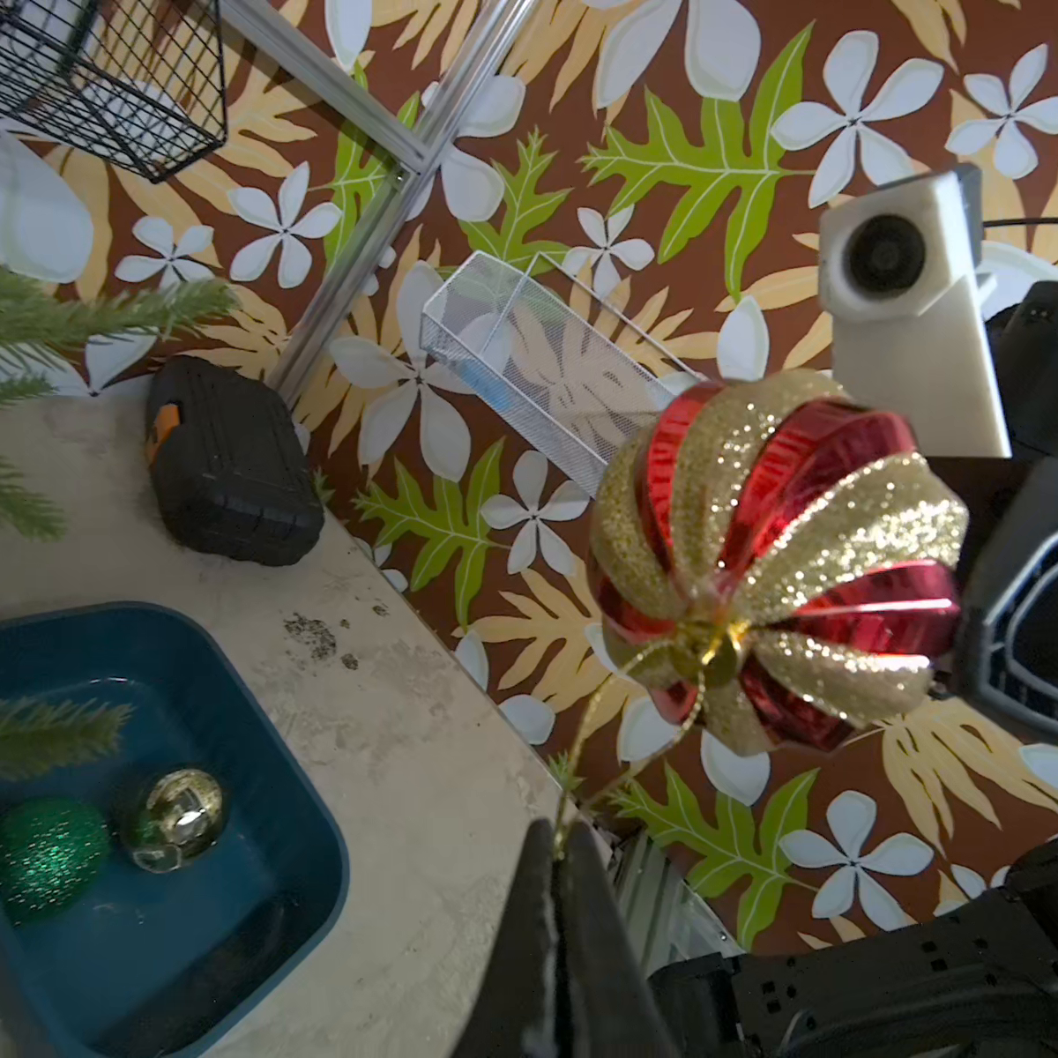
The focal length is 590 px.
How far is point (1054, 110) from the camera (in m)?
0.52
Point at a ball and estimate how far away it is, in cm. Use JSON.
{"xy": [778, 559], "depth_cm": 9.5}
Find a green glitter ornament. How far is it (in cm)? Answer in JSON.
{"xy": [45, 857], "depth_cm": 29.1}
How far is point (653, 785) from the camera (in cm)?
72.3
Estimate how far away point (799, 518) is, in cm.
9.7
